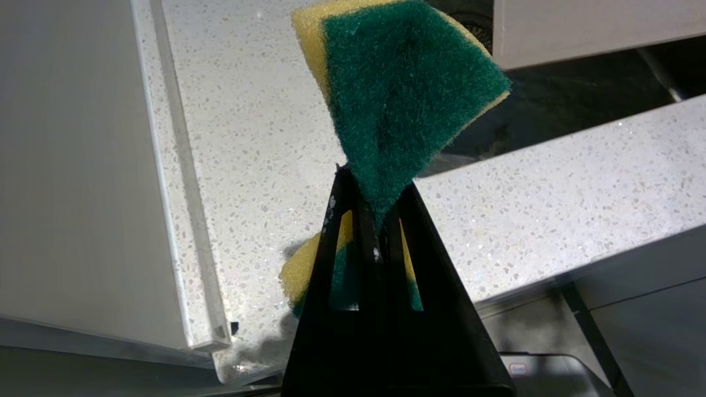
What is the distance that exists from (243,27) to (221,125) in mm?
109

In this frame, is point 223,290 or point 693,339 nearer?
point 223,290

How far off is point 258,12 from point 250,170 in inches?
6.72

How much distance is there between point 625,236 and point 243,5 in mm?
382

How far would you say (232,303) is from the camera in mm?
300

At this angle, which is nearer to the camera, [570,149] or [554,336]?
[570,149]

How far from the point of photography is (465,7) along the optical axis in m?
0.706

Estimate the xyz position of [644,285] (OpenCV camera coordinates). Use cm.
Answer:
(54.3, 16.2, 82.6)

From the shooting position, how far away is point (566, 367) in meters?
0.823

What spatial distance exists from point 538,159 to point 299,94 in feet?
0.661

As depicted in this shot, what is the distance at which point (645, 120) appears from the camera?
35.8 cm

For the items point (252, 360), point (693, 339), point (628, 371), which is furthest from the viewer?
point (628, 371)

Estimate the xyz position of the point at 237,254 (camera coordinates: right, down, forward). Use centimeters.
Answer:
(-8.5, 4.1, 31.4)

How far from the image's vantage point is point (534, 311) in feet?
3.525

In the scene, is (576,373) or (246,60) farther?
(576,373)

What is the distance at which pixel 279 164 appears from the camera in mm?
345

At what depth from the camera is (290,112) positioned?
36.4 cm

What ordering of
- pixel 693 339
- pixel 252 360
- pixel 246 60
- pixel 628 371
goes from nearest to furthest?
pixel 252 360
pixel 246 60
pixel 693 339
pixel 628 371

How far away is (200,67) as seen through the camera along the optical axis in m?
0.381

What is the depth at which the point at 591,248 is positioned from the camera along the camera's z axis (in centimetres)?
31.7

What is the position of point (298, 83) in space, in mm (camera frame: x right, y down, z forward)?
(-48, -100, 376)

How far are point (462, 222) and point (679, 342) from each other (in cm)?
72.4

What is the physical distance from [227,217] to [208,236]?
0.066ft
